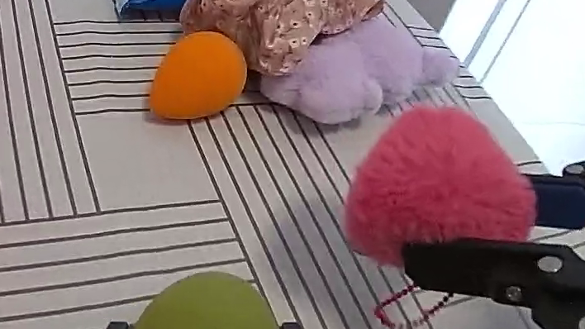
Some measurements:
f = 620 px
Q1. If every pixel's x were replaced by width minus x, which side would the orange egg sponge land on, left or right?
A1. Right

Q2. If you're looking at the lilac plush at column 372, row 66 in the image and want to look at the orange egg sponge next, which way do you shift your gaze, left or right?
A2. Left

